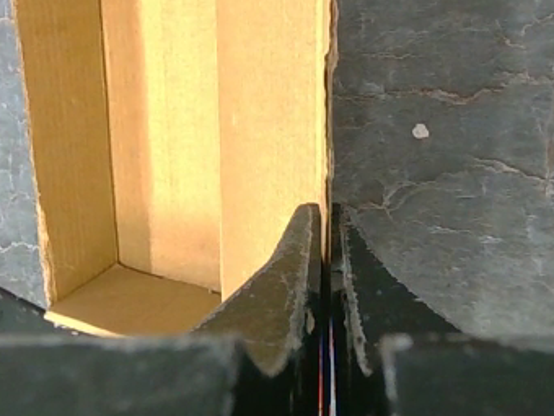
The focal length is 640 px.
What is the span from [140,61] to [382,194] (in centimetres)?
12.6

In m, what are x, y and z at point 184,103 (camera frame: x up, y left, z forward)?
(0.047, 0.041, 0.289)

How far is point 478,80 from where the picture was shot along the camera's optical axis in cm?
24.1

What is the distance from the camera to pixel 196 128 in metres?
0.289

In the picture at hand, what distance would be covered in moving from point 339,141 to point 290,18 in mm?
112

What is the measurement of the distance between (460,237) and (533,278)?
32 millimetres

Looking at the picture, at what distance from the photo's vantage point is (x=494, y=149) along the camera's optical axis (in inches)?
9.42

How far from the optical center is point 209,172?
11.60 inches

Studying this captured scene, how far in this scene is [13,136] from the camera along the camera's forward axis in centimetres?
43.9

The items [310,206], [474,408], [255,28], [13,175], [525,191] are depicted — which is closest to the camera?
[474,408]

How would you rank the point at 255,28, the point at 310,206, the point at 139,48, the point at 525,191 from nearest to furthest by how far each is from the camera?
1. the point at 310,206
2. the point at 255,28
3. the point at 525,191
4. the point at 139,48

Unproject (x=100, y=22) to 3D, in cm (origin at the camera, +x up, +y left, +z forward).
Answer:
(8.5, 8.1, 29.3)

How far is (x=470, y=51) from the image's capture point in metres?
0.241

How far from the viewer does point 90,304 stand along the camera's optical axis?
0.312 metres

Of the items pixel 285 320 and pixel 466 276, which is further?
pixel 466 276

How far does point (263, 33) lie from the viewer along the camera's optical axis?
0.194 m

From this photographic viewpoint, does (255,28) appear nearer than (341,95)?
Yes

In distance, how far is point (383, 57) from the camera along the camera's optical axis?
26.5 cm

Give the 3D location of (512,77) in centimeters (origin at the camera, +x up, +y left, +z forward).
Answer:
(4.9, -9.0, 23.2)

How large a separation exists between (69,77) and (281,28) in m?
0.141

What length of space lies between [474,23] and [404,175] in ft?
0.222

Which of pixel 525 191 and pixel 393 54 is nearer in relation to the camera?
pixel 525 191

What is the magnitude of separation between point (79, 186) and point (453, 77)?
179 millimetres
